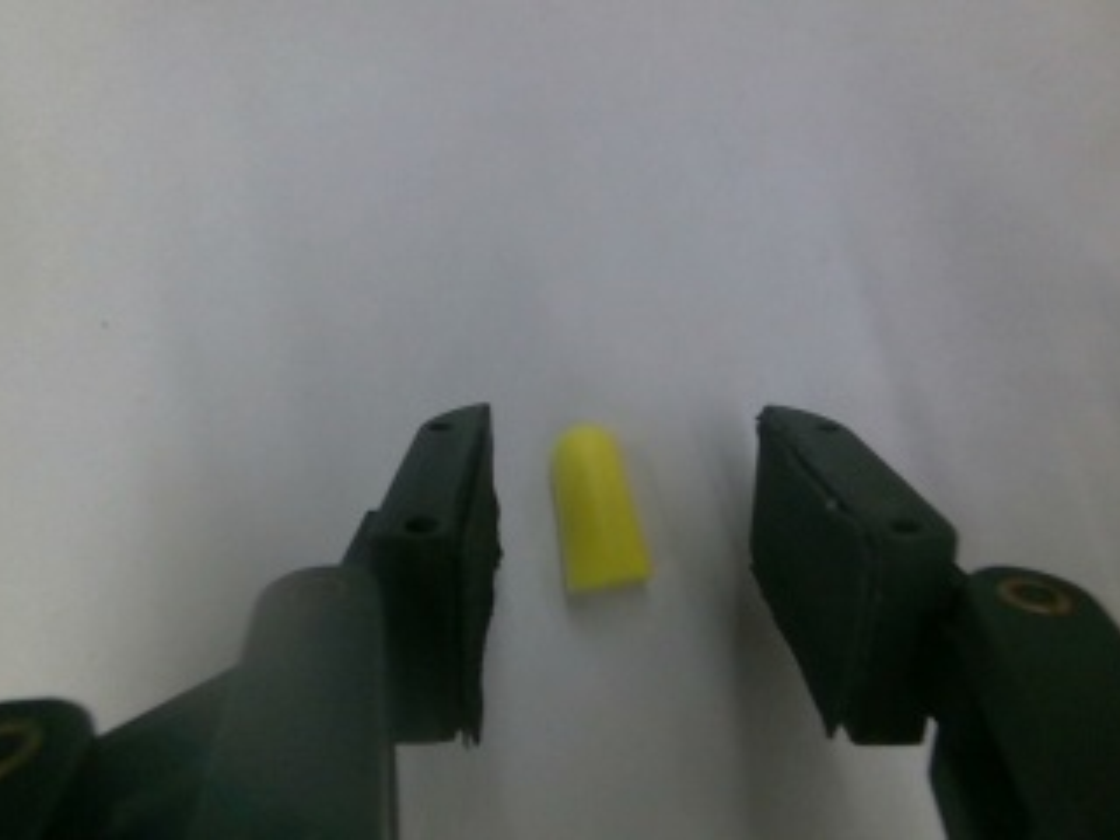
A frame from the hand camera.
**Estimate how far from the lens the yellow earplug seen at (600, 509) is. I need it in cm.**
approx. 11.2 cm

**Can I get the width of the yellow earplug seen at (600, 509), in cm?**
approx. 1.3 cm

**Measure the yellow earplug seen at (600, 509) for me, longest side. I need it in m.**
approx. 0.025 m

